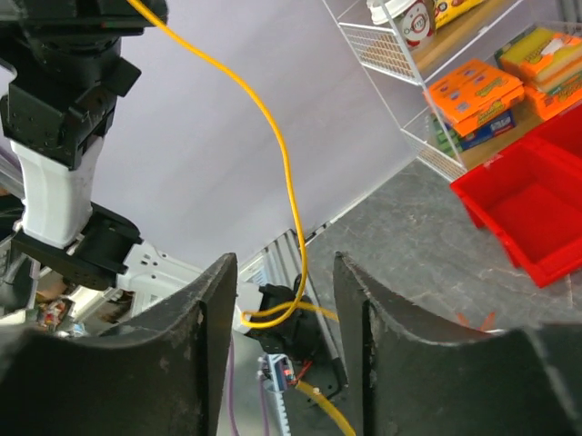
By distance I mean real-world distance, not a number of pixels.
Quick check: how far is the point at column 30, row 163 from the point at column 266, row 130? Close to 45.8cm.
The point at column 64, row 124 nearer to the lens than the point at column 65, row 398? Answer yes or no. No.
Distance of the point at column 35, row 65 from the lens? Approximately 24.9cm.
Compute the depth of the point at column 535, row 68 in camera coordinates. Its depth is about 53.4cm.
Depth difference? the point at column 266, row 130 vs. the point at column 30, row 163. Around 39.9cm deeper.
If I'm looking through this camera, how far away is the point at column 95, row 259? 43.2cm from the camera.
